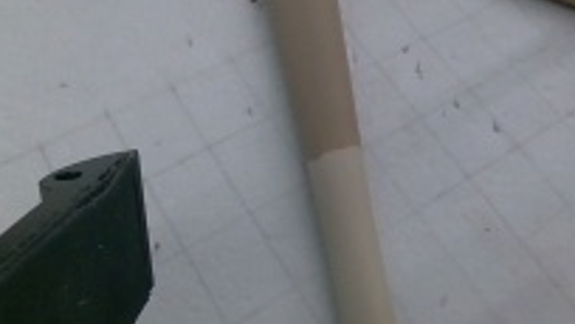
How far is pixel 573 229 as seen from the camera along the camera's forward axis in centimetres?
16.7

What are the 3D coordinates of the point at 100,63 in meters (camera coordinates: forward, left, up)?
(0.191, 0.055, 0.030)

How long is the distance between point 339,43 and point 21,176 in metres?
0.096

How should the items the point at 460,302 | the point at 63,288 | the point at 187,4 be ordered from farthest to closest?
1. the point at 187,4
2. the point at 460,302
3. the point at 63,288

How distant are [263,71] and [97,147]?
0.053 metres

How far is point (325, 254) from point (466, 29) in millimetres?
93

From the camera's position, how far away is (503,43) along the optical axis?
197mm

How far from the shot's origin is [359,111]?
0.184m

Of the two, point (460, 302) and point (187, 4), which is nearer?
point (460, 302)

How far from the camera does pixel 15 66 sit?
190mm

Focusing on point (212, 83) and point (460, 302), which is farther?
point (212, 83)

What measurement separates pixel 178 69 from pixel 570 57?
0.128 m

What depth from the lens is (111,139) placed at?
0.587 ft

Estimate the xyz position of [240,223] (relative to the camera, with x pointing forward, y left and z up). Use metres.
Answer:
(0.167, 0.012, -0.016)

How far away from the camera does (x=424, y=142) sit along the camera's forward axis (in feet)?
0.589

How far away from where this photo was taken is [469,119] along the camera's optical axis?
18.3 cm

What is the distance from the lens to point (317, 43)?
0.599ft

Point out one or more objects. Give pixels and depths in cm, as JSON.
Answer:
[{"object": "beige wooden-look utensil", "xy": [334, 133], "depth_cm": 17.1}]
